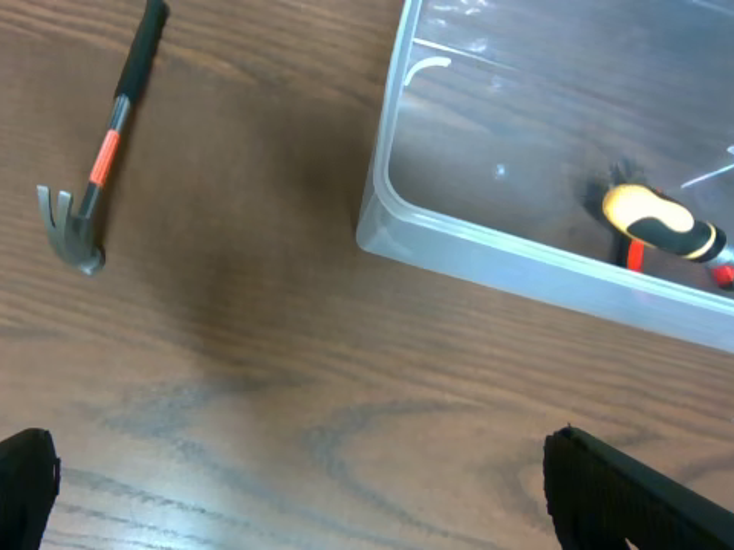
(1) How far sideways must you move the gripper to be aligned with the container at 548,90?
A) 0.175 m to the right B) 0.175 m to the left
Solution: A) 0.175 m to the right
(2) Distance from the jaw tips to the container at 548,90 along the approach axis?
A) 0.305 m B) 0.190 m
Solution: A) 0.305 m
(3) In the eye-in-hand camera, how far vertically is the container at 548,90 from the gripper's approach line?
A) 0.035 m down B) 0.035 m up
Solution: B) 0.035 m up
